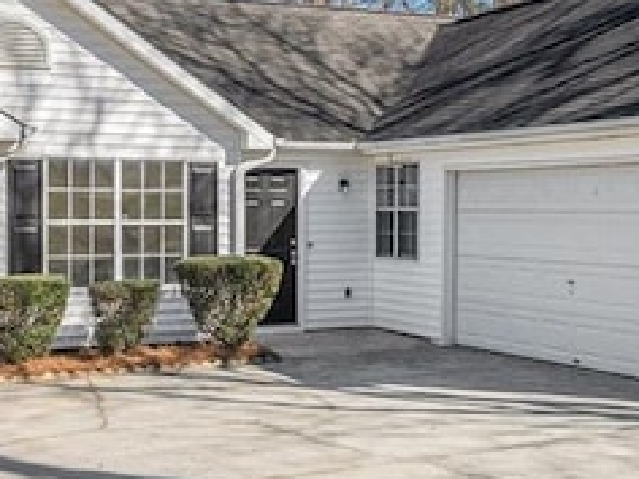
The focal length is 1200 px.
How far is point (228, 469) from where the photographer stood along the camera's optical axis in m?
8.26

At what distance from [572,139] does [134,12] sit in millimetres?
8279

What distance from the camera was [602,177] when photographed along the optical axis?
11.8 m

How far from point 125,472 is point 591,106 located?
5.98m

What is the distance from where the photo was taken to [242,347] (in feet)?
45.3

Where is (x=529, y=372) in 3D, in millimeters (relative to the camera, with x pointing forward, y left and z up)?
(12261, -2167, -1371)

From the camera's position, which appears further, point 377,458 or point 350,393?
point 350,393

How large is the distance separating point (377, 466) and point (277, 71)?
32.9 feet

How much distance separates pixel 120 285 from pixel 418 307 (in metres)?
3.73

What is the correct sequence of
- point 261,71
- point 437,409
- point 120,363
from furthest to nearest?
point 261,71 > point 120,363 > point 437,409

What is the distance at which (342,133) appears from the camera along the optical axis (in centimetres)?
1596

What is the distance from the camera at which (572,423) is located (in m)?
9.52

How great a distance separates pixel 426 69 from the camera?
1827 cm

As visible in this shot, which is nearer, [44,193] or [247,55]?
[44,193]

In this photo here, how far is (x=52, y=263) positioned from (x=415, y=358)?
420cm

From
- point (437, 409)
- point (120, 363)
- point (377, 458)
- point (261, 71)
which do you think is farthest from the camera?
point (261, 71)

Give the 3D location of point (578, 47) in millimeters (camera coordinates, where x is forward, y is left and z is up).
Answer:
(14305, -3122, 2326)

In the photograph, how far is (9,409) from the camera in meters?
10.9

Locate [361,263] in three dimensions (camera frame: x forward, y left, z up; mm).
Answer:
(16239, -579, -328)

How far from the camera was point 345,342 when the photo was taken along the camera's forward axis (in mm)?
14955

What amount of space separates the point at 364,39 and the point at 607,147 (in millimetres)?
8367

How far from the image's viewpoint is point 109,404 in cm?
1104

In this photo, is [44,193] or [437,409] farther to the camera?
[44,193]
